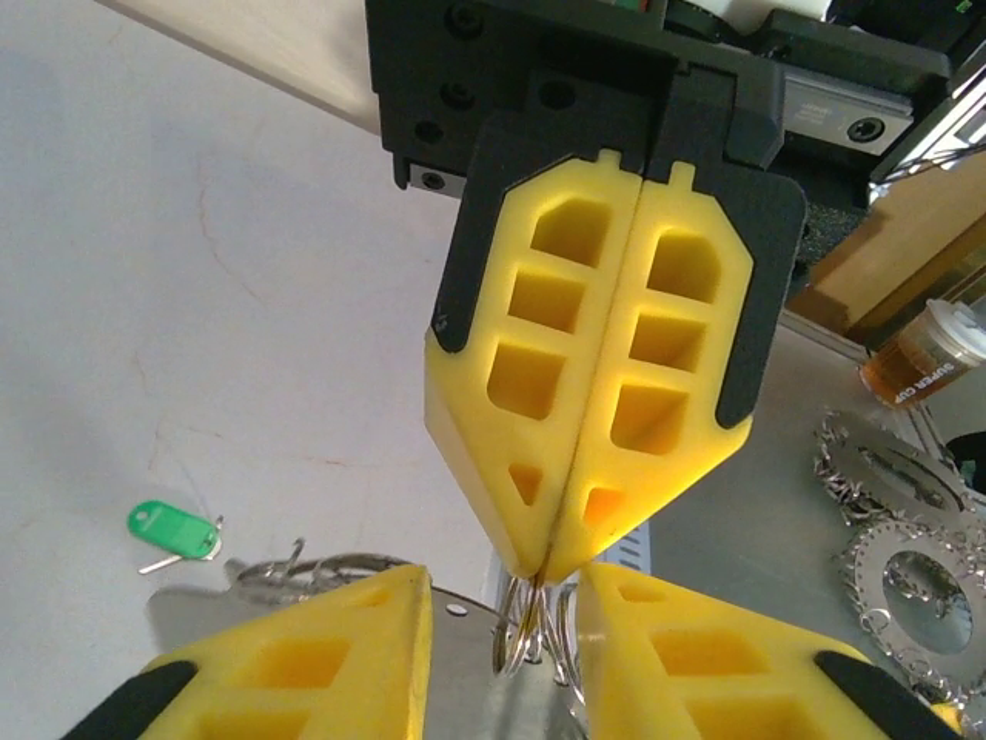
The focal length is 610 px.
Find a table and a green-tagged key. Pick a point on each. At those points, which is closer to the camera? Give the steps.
Table: at (231, 309), depth ≈ 45.4 cm
Green-tagged key: at (173, 529), depth ≈ 33.6 cm
Depths: 33.6 < 45.4
Closer: green-tagged key
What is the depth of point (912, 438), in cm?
74.8
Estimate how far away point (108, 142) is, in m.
0.513
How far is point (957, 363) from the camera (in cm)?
70.7
